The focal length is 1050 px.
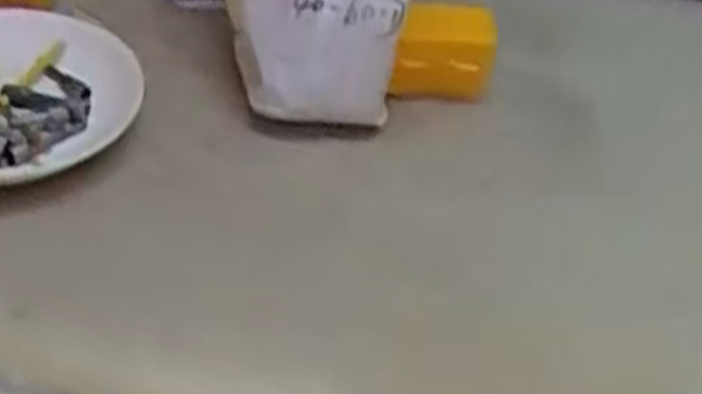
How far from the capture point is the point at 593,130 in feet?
2.885

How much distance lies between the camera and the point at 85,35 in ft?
2.382

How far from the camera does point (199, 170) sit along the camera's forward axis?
68.4cm

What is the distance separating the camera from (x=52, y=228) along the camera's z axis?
0.610m

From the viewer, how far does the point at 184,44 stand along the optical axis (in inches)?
29.97

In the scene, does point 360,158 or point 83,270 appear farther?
point 360,158

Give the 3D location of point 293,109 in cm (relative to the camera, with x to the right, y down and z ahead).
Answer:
(-4.0, -6.0, 71.6)

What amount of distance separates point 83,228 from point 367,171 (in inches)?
7.90

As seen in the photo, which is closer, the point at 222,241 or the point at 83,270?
the point at 83,270

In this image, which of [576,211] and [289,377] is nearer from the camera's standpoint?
[289,377]

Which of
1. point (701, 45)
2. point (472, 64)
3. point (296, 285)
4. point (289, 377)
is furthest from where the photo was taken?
point (701, 45)

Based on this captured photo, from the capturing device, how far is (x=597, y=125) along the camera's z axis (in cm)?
87.5

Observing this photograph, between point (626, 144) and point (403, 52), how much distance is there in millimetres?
252

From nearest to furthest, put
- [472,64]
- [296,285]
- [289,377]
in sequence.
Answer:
[289,377], [296,285], [472,64]

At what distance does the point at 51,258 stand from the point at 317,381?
0.175m

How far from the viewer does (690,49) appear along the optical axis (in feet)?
2.656

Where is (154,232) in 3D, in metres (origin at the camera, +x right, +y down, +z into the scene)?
(-0.135, 0.024, 0.711)

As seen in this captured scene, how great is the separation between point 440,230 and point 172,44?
0.793 feet

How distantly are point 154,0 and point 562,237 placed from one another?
35.6 centimetres

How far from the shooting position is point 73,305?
1.907 feet

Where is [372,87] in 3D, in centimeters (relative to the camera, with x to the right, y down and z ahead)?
(1.5, -7.6, 73.2)

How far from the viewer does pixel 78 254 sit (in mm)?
595

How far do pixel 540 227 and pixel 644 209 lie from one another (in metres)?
0.070
